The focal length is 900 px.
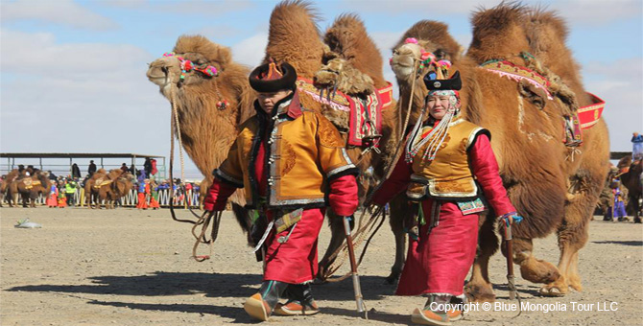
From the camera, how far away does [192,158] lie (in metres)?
8.07

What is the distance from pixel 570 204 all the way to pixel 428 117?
320cm

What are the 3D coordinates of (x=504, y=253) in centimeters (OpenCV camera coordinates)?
(143, 71, 699)

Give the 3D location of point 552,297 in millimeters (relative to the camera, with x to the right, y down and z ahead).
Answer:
(2069, 1209, 8031)

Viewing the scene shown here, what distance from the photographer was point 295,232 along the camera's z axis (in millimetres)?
6340

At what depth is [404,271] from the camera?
6348mm

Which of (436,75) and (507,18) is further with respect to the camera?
(507,18)

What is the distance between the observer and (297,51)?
330 inches

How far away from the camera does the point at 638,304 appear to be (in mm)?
7602

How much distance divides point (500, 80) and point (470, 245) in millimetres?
2254

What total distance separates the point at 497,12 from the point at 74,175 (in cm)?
3681

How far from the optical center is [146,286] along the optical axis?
8.70 m

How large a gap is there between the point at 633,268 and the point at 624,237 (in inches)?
291

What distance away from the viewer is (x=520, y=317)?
265 inches

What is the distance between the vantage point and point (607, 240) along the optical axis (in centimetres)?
1669

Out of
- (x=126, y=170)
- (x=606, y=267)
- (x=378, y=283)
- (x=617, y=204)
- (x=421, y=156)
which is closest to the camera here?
(x=421, y=156)

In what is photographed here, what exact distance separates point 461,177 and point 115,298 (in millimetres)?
3289

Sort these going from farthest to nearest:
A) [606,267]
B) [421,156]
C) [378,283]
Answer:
[606,267], [378,283], [421,156]

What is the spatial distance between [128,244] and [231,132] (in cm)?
708

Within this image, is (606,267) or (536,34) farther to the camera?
(606,267)

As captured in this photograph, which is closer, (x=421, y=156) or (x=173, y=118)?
(x=421, y=156)

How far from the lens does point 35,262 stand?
1102cm

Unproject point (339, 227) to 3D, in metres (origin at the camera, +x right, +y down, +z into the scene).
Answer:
(0.17, 0.62, 8.55)
